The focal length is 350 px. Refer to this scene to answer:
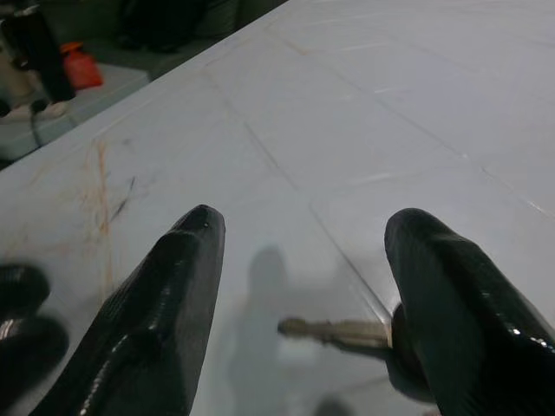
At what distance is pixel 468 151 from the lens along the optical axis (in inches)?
8.44

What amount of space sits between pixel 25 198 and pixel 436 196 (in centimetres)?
23.7

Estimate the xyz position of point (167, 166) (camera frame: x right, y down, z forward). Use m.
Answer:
(-0.071, -0.024, 0.223)

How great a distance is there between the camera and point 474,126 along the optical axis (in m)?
0.235

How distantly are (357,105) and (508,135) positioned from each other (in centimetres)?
10.3

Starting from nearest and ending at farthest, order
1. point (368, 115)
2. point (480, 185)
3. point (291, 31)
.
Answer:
1. point (480, 185)
2. point (368, 115)
3. point (291, 31)

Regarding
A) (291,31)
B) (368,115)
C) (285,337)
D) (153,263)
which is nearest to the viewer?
(153,263)

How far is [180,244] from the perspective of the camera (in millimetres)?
74

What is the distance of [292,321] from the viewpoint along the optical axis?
0.137m

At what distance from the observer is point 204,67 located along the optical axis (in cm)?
35.2

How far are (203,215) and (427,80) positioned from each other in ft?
0.893

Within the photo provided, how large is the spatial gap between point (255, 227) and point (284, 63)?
0.738 feet

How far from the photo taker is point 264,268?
0.519 ft

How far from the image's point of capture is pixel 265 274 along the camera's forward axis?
0.156 m

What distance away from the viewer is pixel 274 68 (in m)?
0.338

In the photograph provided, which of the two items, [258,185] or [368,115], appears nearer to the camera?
[258,185]

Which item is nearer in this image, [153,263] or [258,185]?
[153,263]

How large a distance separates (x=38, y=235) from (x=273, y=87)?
20.9 cm

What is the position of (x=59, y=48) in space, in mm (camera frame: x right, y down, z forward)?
(-586, -419, 930)

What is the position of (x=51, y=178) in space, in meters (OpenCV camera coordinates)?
(-0.145, -0.017, 0.222)

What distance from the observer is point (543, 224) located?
165 millimetres

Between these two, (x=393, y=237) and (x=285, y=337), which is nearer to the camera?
(x=393, y=237)

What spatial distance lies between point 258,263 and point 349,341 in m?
0.053
